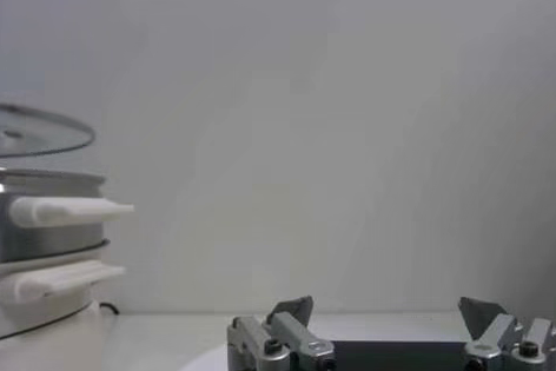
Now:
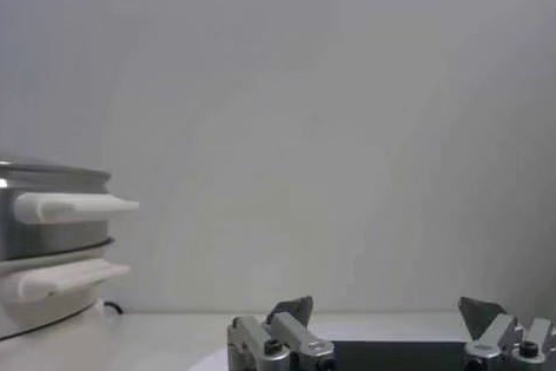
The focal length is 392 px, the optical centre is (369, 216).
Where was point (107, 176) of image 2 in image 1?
[102, 180]
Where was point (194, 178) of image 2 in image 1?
[189, 181]
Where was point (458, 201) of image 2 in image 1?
[449, 203]
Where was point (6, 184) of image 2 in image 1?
[3, 189]
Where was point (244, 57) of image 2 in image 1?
[238, 61]
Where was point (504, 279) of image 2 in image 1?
[495, 280]
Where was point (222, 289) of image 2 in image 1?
[216, 290]
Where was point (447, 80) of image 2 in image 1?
[437, 84]
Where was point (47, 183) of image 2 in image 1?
[43, 187]
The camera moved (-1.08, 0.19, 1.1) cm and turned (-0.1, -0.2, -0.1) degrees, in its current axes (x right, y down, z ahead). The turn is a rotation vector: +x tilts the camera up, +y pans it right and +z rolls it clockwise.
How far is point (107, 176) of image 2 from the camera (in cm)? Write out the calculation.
In image 1: (102, 180)
Lens distortion: small
With the camera's turn undone = (102, 180) rotated by (0.1, 0.2, 0.1) degrees = (104, 179)
Disparity in x = 104 - 107 = -3 px, too small to triangulate
Depth by eye ≈ 38.2 cm
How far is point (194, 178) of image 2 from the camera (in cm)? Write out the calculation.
In image 1: (189, 181)
Lens distortion: small
With the camera's turn undone = (189, 181) rotated by (0.1, 0.2, 0.1) degrees = (191, 180)
Disparity in x = 191 - 194 = -3 px, too small to triangulate
Depth by eye ≈ 65.8 cm
